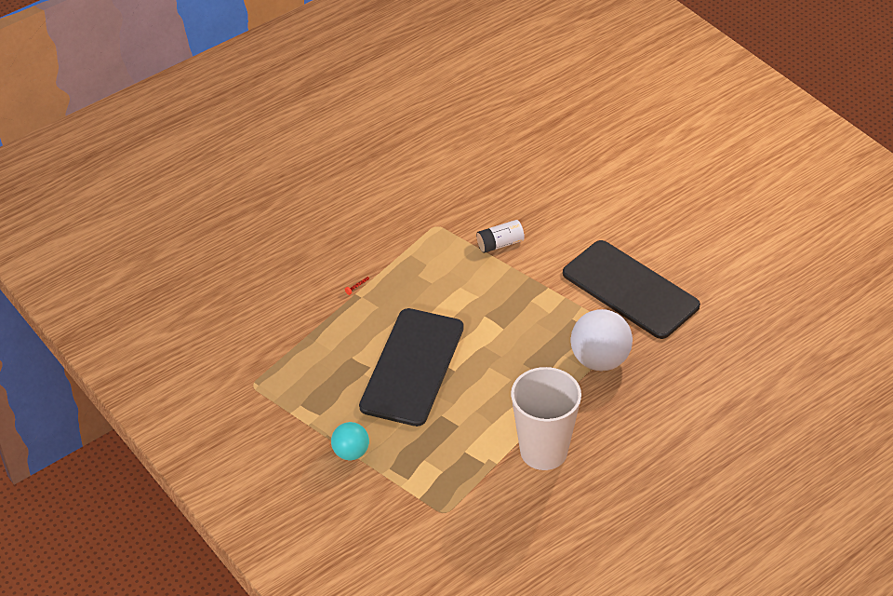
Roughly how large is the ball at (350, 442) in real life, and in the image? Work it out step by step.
Actual size ≈ 3.8 cm
Endpoints: (350, 422), (350, 459)
Size in the image = 459 − 422 = 37 px
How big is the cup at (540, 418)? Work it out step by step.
Actual size ≈ 10.5 cm
Endpoints: (529, 465), (552, 368)
Size in the image = √((552 − 529)² + (465 − 368)²) = 100 px
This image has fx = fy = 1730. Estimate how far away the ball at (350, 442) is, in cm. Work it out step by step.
Distance = focal length × actual size ÷ size in the image = 1730 × 3.8 ÷ 37 = 177.7 cm
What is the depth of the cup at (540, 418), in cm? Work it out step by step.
Distance = focal length × actual size ÷ size in the image = 1730 × 10.5 ÷ 100 = 181.7 cm
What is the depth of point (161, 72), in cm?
224.8
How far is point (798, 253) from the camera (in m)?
2.006
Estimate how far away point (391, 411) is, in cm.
184.6
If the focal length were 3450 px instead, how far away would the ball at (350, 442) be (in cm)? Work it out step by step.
Distance = focal length × actual size ÷ size in the image = 3450 × 3.8 ÷ 37 = 354.3 cm
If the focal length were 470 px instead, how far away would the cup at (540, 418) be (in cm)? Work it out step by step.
Distance = focal length × actual size ÷ size in the image = 470 × 10.5 ÷ 100 = 49.4 cm
